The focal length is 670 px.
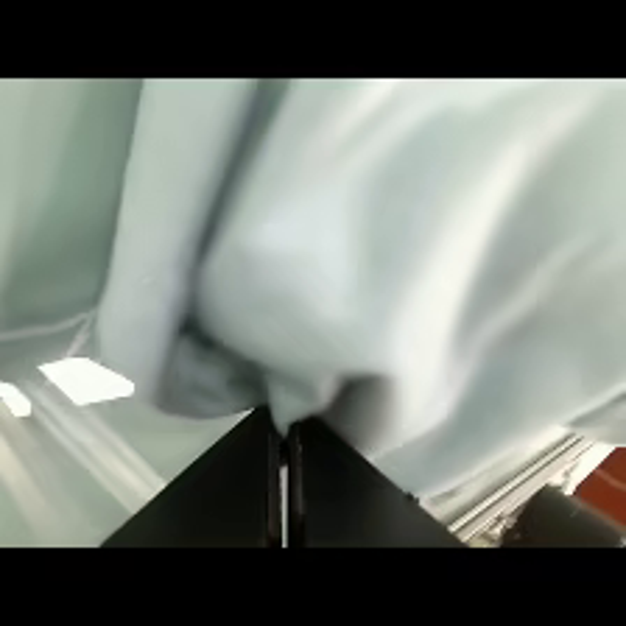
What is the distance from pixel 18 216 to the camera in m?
0.126

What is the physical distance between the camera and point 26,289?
13.5 cm

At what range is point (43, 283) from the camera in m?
0.137

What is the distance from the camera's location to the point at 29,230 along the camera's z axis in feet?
0.423

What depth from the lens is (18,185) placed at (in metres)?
0.123

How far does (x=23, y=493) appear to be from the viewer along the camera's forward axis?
16.1 cm
